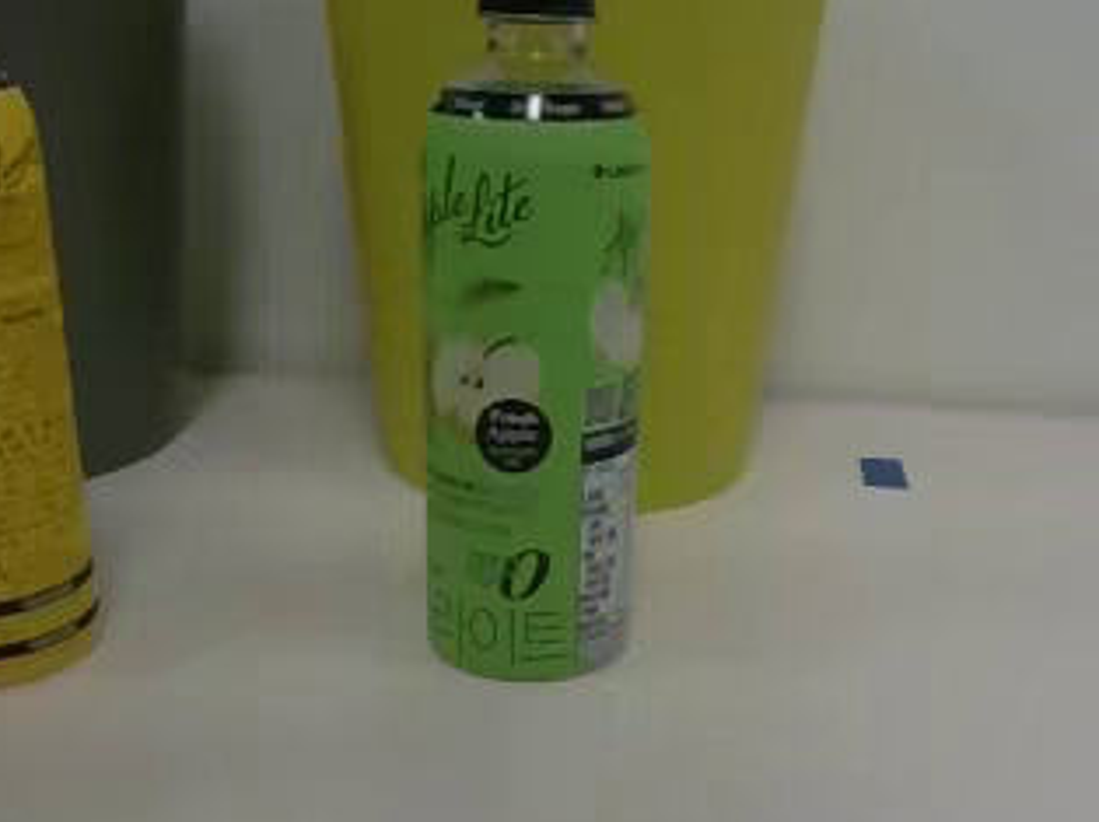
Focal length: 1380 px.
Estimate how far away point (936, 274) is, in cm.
67.9
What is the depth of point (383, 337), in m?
0.545
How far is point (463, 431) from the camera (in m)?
0.382
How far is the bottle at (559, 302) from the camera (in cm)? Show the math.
Physical size ≈ 5.8 cm
Endpoints: (428, 302), (642, 302)
Size in the image = 642 − 428 = 214 px
Distance = focal length × physical size ÷ size in the image = 1380 × 5.8 ÷ 214 = 37.4 cm
